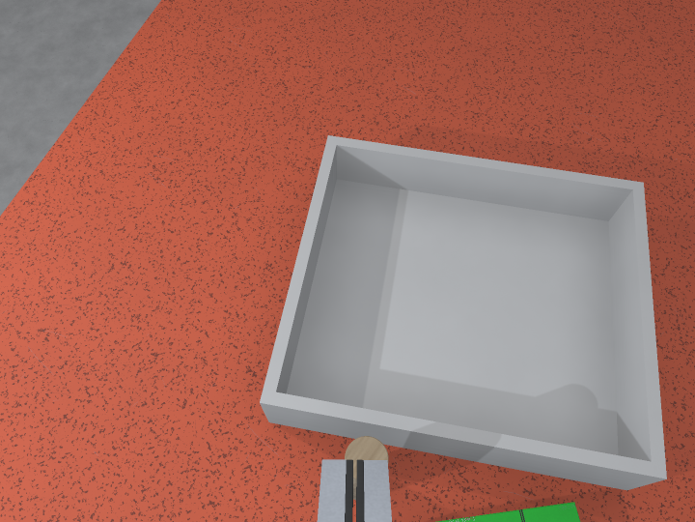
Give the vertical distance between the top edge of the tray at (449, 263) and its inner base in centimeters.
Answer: 4 centimetres
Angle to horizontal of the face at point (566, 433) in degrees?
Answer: 0 deg
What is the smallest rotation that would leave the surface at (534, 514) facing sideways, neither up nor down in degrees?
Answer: 90 deg
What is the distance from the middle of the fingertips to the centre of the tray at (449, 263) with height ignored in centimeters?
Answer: 16 centimetres
